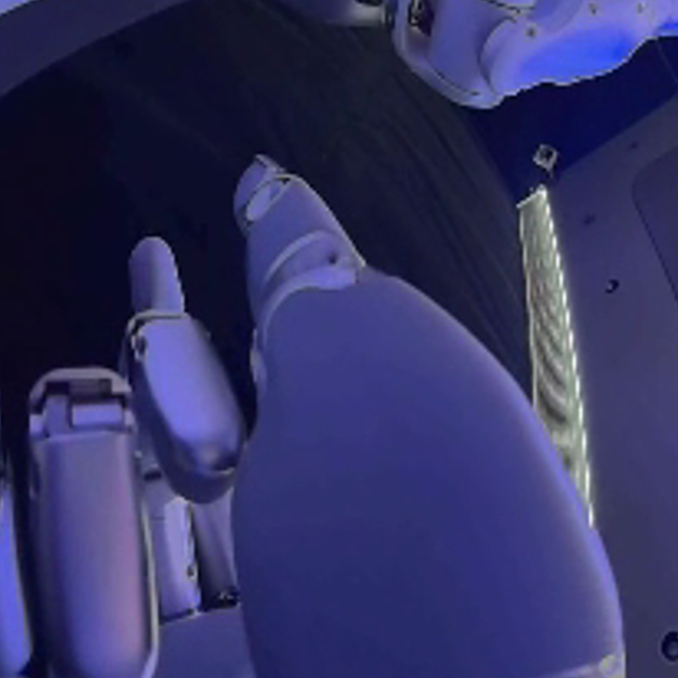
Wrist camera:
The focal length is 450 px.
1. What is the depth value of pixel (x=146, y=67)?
about 1.8ft
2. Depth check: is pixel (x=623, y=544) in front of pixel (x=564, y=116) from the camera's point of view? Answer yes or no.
yes
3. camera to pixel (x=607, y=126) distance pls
about 7.5ft
